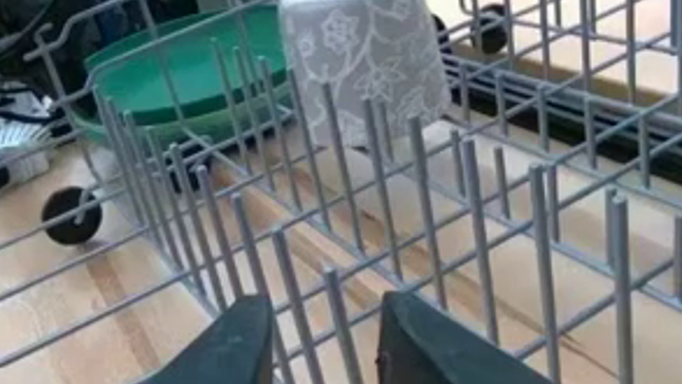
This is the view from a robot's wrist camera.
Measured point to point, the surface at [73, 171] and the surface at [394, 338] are 0.613 m apart.
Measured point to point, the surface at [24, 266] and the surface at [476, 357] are 0.500 m apart.
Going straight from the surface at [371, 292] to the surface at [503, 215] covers 0.095 m.
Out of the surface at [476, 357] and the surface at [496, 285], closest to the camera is the surface at [476, 357].
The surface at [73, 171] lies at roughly 0.659 m from the camera.
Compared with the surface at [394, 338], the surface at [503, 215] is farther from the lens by 0.355 m.
